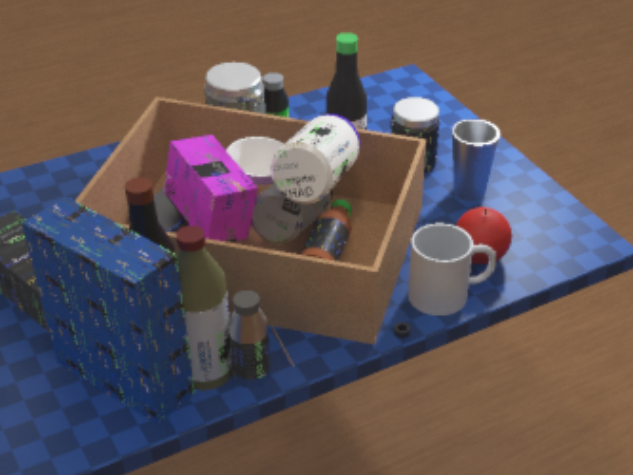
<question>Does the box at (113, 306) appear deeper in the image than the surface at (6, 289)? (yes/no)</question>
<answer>No</answer>
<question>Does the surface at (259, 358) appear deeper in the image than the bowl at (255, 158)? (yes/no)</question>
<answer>No</answer>
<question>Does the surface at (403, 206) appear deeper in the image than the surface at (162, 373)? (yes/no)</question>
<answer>Yes</answer>
